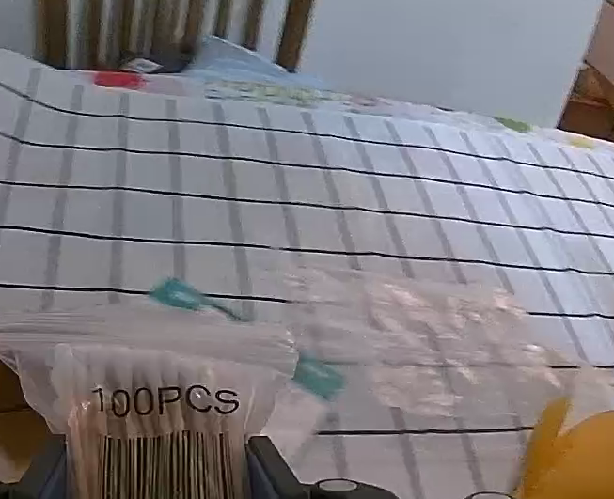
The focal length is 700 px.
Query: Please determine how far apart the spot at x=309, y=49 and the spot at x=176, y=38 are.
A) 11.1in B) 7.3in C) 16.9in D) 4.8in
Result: A
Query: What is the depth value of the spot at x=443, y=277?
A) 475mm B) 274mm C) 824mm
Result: A
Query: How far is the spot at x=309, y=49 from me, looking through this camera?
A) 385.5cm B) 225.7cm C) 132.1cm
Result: C
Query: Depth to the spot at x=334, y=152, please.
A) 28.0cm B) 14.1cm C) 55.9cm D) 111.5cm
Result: C
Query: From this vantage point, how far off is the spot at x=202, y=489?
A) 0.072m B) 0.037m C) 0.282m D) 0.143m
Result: D
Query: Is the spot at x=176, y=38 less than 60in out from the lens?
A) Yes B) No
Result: A
